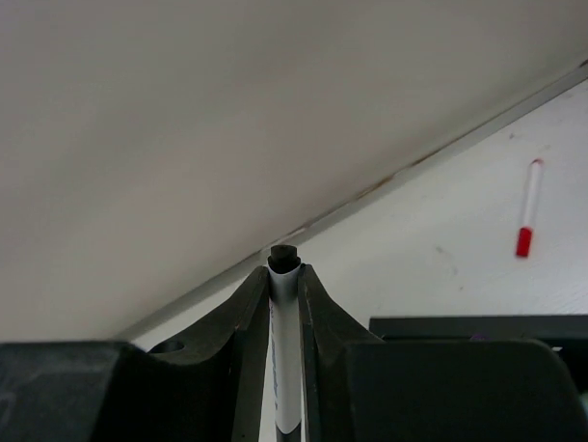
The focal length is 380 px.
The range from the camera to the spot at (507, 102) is 0.51m.
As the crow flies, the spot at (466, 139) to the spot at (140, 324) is 0.59m.
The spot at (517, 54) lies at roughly 0.47m from the camera.
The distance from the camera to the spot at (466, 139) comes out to 0.52m.
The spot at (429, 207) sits 0.48m from the camera.
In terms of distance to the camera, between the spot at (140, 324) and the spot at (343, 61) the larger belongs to the spot at (140, 324).
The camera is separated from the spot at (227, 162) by 0.48m.
